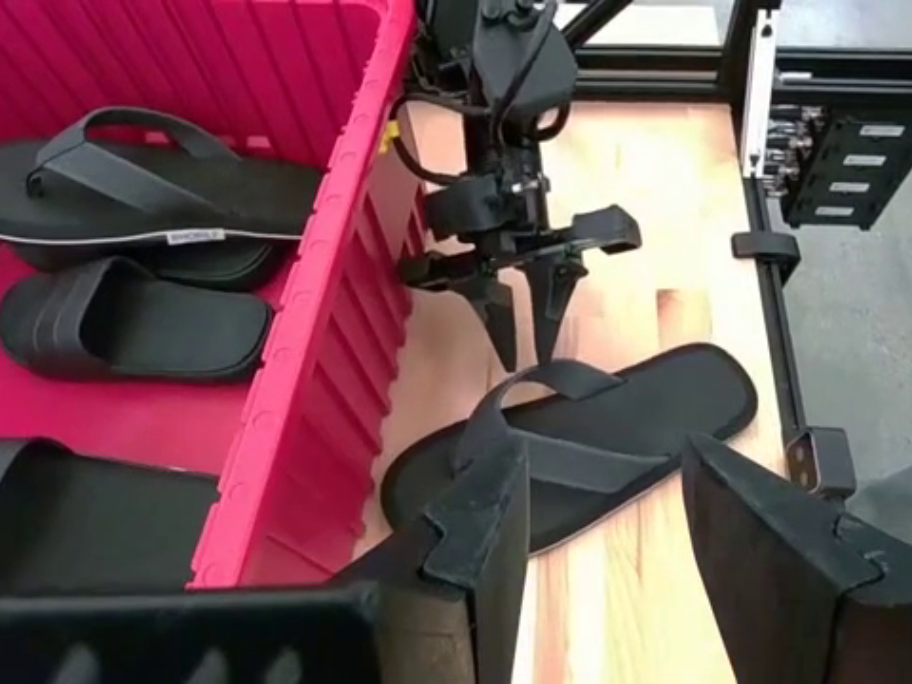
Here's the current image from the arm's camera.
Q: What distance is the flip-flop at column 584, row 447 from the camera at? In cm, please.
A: 43.5 cm.
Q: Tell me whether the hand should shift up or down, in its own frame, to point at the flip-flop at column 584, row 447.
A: Down.
